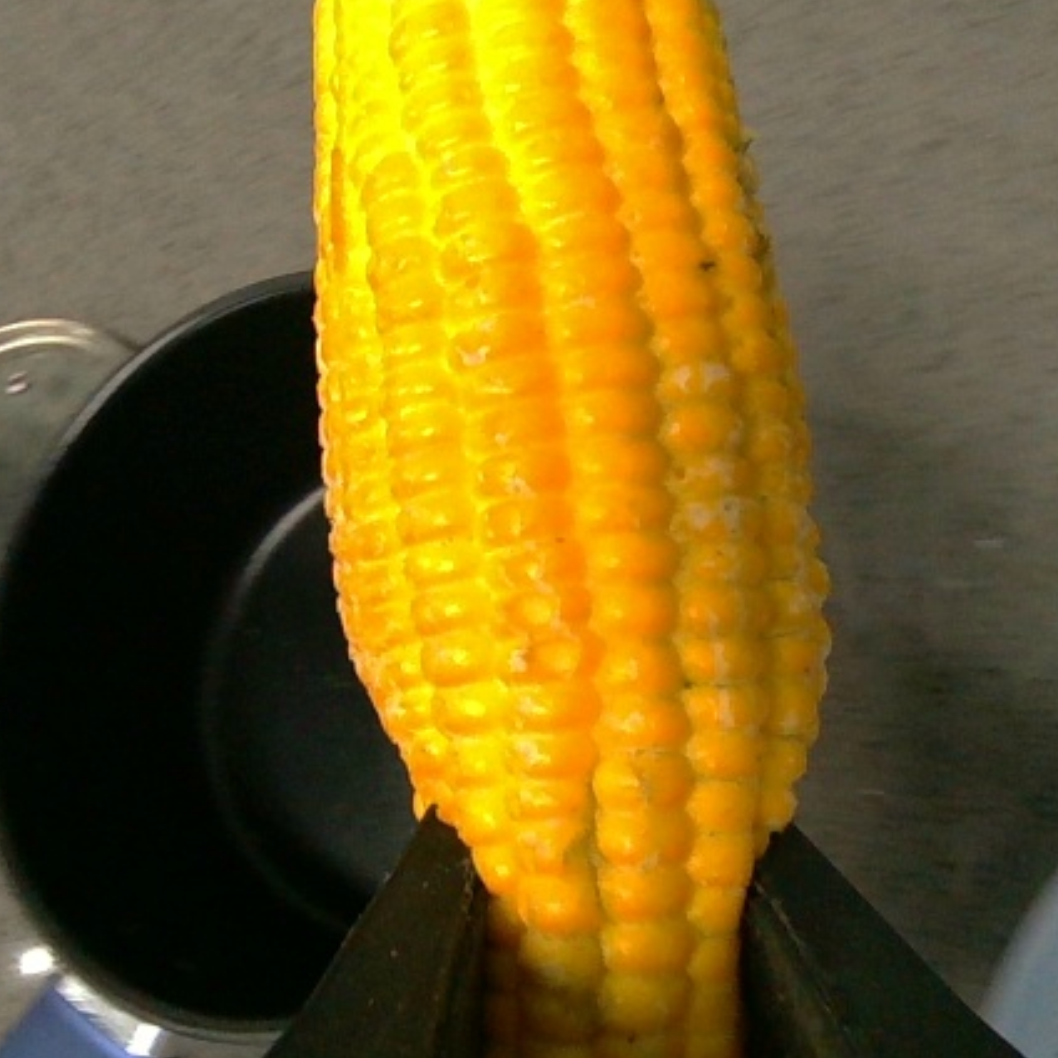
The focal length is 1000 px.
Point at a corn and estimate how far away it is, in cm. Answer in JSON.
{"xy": [558, 479], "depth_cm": 8.0}
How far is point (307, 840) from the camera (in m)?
0.287
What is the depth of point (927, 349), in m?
0.266
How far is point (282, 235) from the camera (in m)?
0.363
